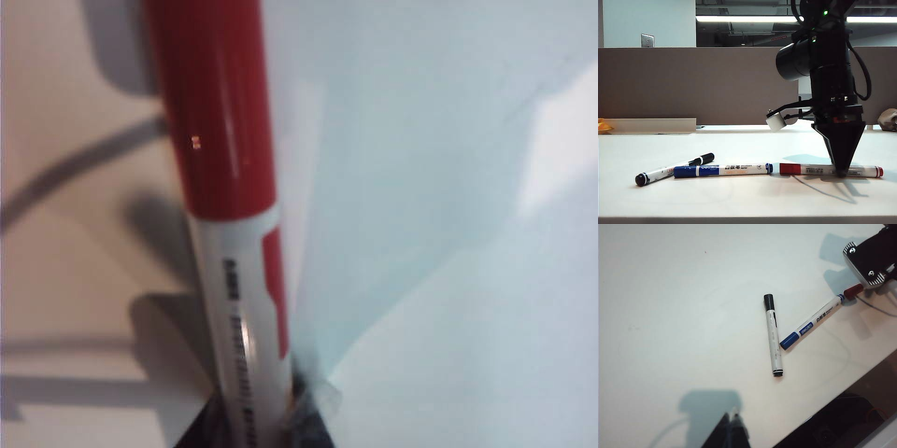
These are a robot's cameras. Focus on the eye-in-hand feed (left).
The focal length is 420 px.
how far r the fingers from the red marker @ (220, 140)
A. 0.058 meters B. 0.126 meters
A. 0.058 meters
